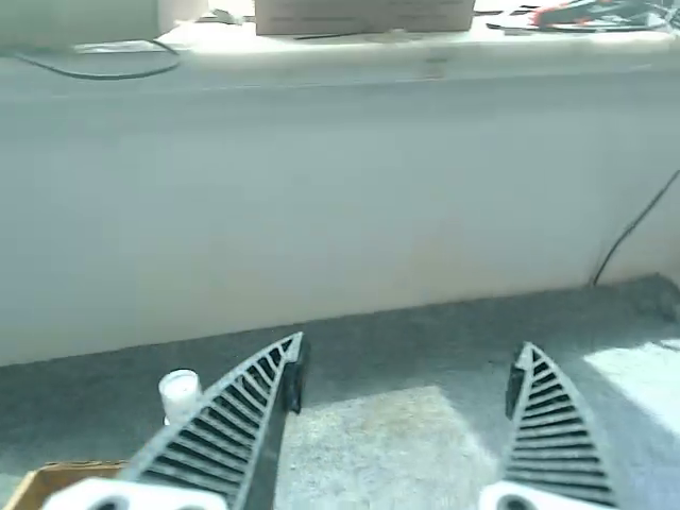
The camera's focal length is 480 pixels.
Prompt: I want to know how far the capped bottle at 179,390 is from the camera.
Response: 226 millimeters

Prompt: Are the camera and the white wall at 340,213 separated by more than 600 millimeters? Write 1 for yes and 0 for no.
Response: 0

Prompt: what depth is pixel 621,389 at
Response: 404 millimeters

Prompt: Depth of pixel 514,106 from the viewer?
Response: 417 millimeters

